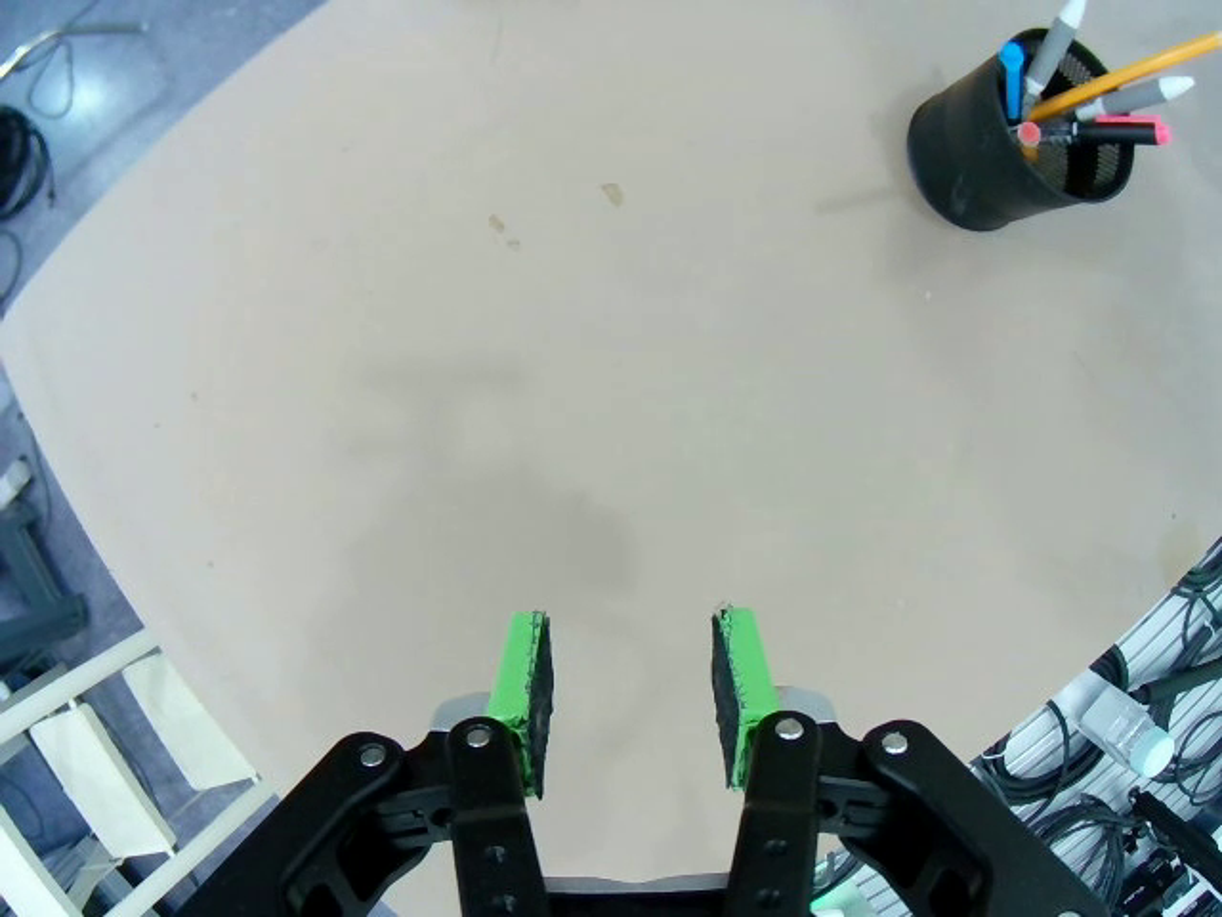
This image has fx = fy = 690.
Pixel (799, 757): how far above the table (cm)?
24.6 centimeters.
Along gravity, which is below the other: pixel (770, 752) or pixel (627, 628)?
Pixel (627, 628).
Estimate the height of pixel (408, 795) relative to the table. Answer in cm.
24.6 centimeters.
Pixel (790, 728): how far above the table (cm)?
23.9 centimeters.
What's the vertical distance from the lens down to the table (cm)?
33.8 centimeters.
